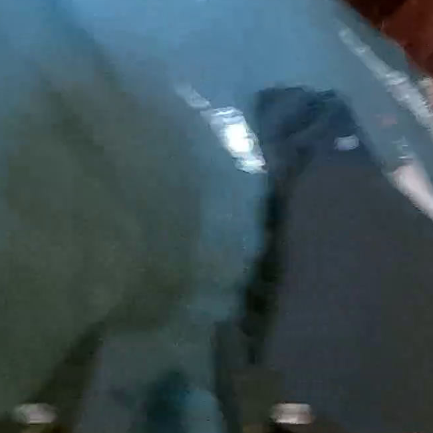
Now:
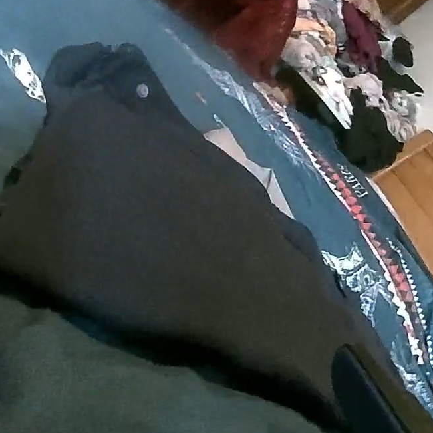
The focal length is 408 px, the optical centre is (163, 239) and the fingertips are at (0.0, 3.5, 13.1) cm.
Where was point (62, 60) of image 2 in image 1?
[268, 108]
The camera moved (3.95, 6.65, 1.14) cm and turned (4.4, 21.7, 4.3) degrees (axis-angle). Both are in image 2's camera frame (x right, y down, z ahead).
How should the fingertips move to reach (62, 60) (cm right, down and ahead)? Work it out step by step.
Same point in image 1: (268, 108)
Lens distortion: too large to triangulate
Estimated depth ≈ 27.7 cm
Right of the camera ≈ -7.6 cm
Down from the camera ≈ -13.4 cm
Offset = (right, down, depth) − fingertips = (-7.6, -13.4, 27.7) − (0.0, 3.5, 13.1) = (-7.6, -16.9, 14.6) cm
Between the fingers? no
